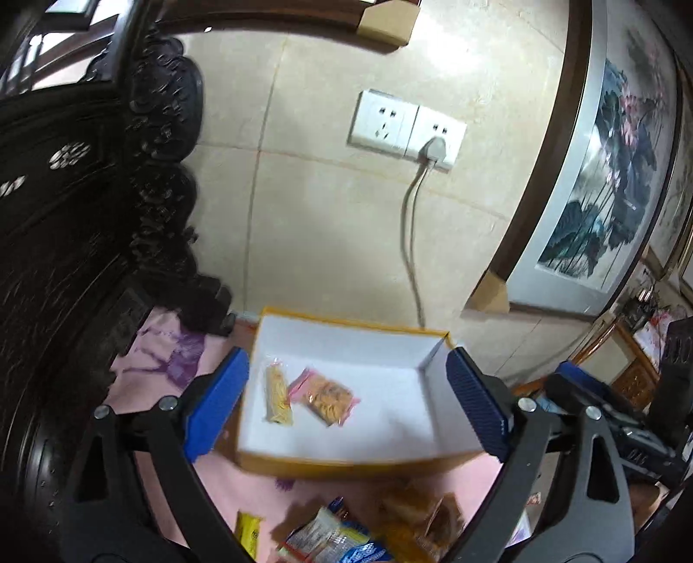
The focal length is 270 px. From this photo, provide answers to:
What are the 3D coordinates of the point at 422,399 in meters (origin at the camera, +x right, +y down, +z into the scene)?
(0.145, 0.235, 0.453)

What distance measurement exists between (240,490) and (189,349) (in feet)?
0.86

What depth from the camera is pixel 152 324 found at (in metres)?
0.40

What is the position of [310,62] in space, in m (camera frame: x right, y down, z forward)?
(-0.050, -0.301, 0.286)

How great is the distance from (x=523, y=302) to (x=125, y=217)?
2.671ft

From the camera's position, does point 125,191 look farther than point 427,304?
No

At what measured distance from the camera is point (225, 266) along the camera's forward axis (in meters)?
0.47

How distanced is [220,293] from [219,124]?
0.903 feet

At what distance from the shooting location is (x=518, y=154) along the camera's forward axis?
37.3 centimetres

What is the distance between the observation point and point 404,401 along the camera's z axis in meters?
0.44

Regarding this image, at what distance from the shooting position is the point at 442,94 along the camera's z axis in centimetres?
31.9

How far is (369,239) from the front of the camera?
458 mm

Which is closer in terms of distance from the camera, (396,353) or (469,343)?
(396,353)

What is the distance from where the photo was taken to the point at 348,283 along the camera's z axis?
0.51 m

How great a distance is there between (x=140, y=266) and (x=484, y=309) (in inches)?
26.34

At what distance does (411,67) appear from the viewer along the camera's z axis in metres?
0.29

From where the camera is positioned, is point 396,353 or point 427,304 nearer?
point 396,353
